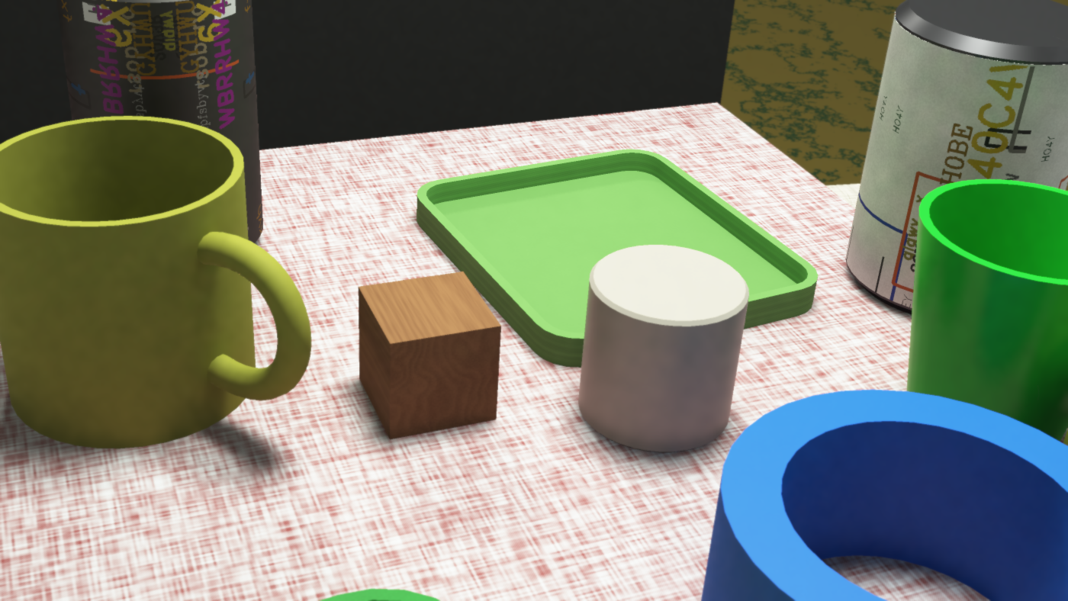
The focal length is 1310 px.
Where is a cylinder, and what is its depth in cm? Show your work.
Position in the image: (661, 347)
Edge pixels: (654, 452), (672, 246)
Size in the image = √((672 − 654)² + (452 − 246)²) = 207 px
Physical size ≈ 6.8 cm
Depth = focal length × physical size ÷ size in the image = 1310 × 6.8 ÷ 207 = 43.0 cm
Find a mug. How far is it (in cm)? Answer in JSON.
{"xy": [135, 287], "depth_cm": 37.8}
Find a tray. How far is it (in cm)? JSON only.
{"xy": [584, 219], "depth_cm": 55.0}
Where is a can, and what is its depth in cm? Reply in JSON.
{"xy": [957, 121], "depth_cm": 45.8}
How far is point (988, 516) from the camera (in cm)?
36.0
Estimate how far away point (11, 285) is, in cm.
38.2
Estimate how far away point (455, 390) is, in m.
0.416
